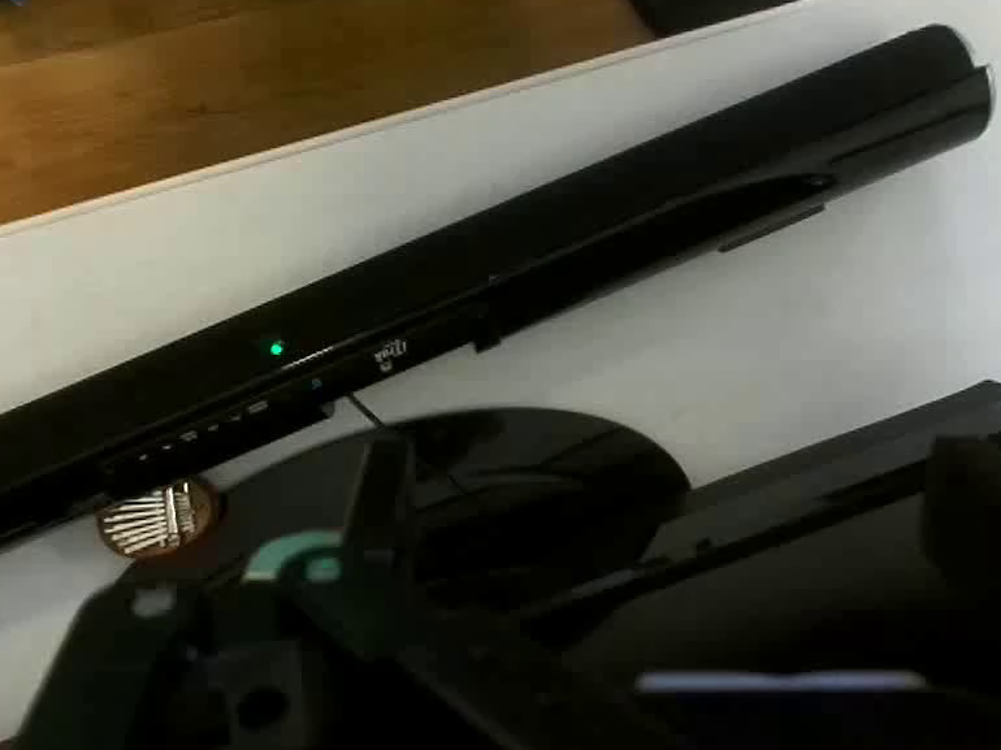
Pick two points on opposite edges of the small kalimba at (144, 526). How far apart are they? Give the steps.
Physical size ≈ 7.3 cm
Endpoints: (103, 541), (220, 499)
Size in the image = √((220 − 103)² + (541 − 499)²) = 124 px
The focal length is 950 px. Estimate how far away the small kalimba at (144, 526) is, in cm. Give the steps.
Distance from the camera = focal length × physical size ÷ size in the image = 950 × 7.3 ÷ 124 = 55.9 cm
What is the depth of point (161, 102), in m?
1.140
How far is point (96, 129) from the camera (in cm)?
113.9
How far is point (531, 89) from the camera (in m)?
0.558
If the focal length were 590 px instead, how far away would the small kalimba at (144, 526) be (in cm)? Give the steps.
Distance from the camera = focal length × physical size ÷ size in the image = 590 × 7.3 ÷ 124 = 34.7 cm
